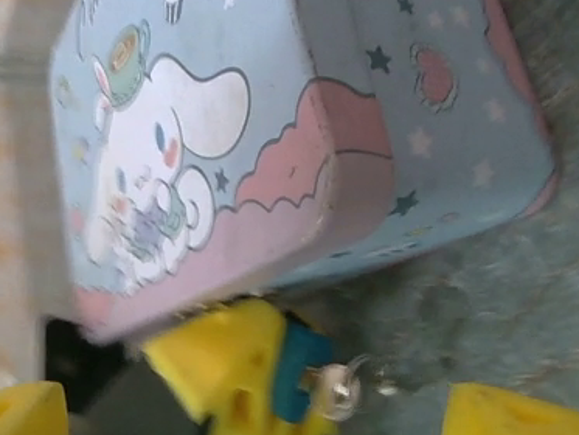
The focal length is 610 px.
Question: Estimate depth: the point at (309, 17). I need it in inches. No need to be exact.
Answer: 5 in.

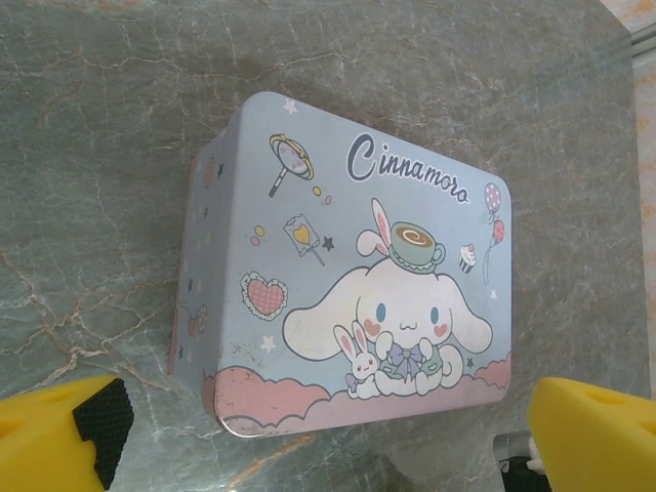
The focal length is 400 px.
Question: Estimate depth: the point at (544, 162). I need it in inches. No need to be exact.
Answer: 17 in.

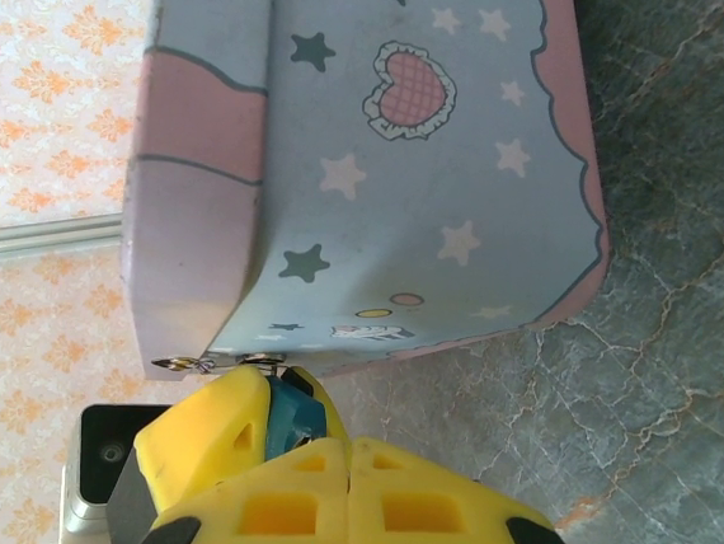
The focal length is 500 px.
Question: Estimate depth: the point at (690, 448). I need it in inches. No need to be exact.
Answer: 4 in.

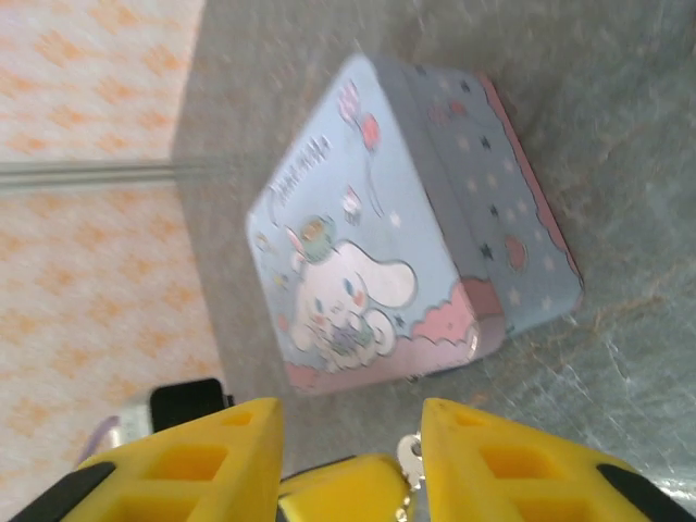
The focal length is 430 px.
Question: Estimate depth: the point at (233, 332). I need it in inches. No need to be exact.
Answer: 25 in.

